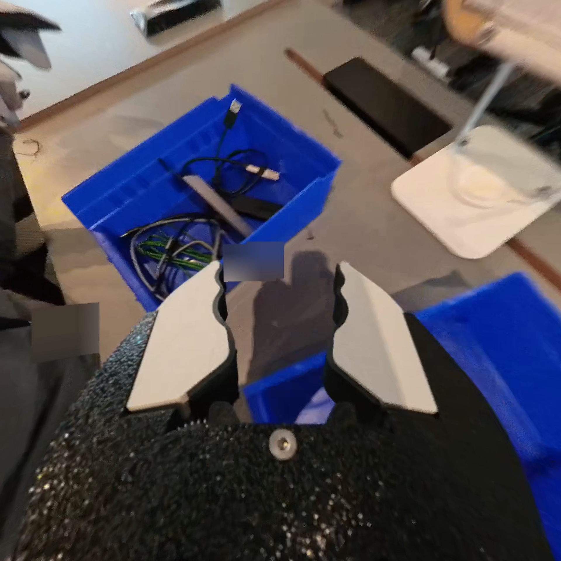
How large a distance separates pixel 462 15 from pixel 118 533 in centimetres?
44.9

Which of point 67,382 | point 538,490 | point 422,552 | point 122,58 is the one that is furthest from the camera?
point 122,58

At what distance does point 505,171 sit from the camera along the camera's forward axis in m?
0.365

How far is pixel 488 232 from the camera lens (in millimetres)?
337

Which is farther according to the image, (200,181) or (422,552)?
(200,181)

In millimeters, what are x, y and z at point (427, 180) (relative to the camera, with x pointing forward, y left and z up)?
(373, -233, 159)

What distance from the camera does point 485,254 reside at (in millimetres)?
327

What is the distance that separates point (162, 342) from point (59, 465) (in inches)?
1.36

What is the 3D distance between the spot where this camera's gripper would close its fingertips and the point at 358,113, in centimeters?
45.8

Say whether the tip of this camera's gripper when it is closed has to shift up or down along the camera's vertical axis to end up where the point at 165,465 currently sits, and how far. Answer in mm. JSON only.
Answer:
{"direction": "down", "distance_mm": 46}

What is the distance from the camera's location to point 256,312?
33.0 cm

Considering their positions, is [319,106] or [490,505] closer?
[490,505]

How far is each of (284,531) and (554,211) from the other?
20.54 inches

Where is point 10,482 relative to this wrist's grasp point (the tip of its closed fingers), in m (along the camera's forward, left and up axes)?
(0.096, 0.275, -0.215)

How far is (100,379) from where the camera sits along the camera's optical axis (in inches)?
2.60

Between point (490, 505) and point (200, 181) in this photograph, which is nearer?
point (490, 505)

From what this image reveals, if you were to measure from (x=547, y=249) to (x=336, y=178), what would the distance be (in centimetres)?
31.2

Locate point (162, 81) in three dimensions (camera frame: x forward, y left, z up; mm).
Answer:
(506, 253, 428)

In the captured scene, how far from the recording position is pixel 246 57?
0.512 m

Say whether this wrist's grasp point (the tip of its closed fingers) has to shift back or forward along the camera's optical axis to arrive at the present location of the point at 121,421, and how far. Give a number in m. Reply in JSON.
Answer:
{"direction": "back", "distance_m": 0.087}

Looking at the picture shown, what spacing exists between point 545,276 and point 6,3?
69.8 cm

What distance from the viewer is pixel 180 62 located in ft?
1.714

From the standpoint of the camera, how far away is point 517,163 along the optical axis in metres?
0.369

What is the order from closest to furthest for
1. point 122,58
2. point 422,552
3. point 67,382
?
point 422,552 → point 67,382 → point 122,58

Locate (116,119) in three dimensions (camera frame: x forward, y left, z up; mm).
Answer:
(478, 334, 327)

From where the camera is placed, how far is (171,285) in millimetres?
351

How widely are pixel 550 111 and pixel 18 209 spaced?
1.843 metres
